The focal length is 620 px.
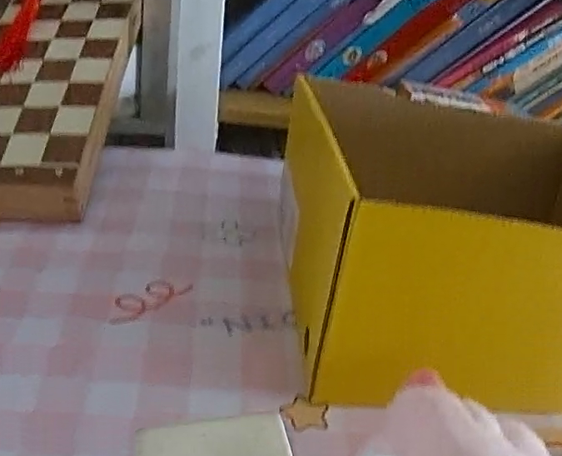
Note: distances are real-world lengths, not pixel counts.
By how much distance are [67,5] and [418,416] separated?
50.8 cm

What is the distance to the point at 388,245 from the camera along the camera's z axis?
10.43 inches

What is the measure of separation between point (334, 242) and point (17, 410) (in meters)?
0.174

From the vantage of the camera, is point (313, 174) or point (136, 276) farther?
point (136, 276)

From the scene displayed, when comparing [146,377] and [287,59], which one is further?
[287,59]

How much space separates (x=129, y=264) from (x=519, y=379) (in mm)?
255

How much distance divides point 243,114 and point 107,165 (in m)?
0.143

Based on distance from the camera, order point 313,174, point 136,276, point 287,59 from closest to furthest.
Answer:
1. point 313,174
2. point 136,276
3. point 287,59

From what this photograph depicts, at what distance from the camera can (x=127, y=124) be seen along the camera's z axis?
25.82 inches

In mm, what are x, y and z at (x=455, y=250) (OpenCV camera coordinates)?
(76, 8, 266)

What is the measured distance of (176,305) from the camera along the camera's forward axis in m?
0.371

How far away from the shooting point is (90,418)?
28.1 cm

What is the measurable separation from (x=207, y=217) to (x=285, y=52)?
249 millimetres

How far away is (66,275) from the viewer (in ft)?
1.271

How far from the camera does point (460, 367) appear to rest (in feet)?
0.981

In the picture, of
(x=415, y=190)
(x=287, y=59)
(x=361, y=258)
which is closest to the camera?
(x=361, y=258)

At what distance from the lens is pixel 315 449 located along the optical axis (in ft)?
0.928

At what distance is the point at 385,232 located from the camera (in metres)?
0.262

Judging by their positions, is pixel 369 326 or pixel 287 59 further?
pixel 287 59

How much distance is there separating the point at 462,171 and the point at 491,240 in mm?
220

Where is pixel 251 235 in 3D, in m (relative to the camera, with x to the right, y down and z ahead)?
(-0.021, 0.005, 0.462)

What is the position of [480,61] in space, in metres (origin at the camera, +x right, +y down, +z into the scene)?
(0.217, -0.191, 0.646)

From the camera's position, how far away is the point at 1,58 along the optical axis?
1.597ft
